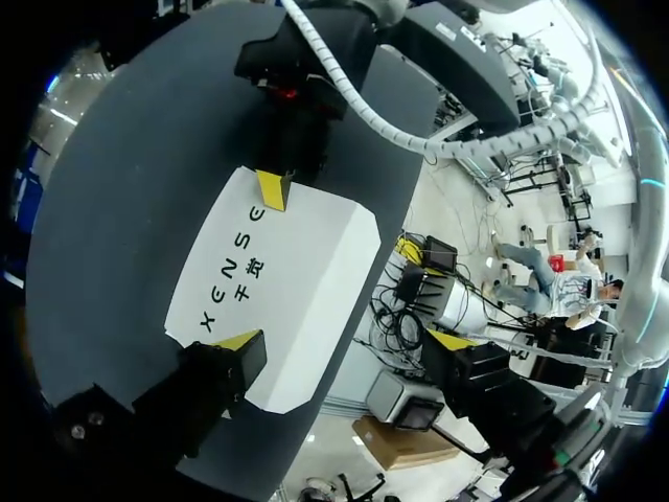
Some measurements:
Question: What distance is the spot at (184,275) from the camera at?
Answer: From the viewpoint of this photo, the spot at (184,275) is 18 cm away.

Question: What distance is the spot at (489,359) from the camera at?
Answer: From the viewpoint of this photo, the spot at (489,359) is 7 cm away.

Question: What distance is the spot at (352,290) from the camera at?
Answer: From the viewpoint of this photo, the spot at (352,290) is 18 cm away.

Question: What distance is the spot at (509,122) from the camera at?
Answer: From the viewpoint of this photo, the spot at (509,122) is 65 cm away.

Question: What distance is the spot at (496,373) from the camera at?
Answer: From the viewpoint of this photo, the spot at (496,373) is 6 cm away.

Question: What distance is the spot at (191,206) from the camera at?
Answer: From the viewpoint of this photo, the spot at (191,206) is 22 cm away.

